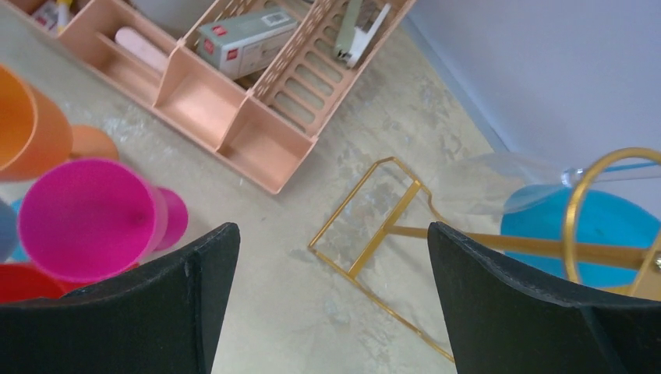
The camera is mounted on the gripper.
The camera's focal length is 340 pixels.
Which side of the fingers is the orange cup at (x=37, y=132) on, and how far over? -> left 20.1 cm
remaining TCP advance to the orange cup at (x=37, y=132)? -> 9.1 cm
